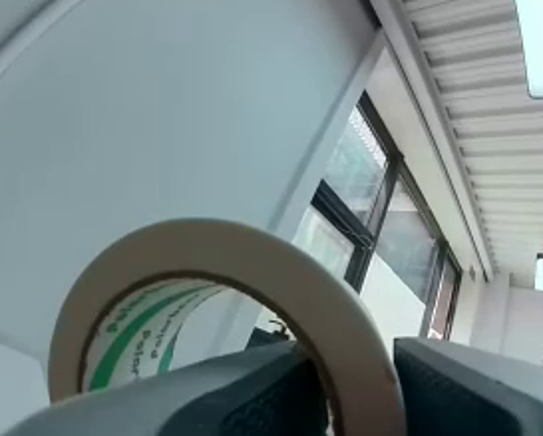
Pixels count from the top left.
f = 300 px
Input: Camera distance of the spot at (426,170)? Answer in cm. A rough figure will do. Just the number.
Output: 227
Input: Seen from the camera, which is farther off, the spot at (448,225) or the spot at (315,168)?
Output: spot at (448,225)
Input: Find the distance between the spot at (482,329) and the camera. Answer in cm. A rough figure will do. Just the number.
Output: 348
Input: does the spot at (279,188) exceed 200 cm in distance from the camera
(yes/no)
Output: No
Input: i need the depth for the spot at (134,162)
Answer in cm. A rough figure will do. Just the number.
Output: 78
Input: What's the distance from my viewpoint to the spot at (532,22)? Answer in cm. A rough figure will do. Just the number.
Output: 80
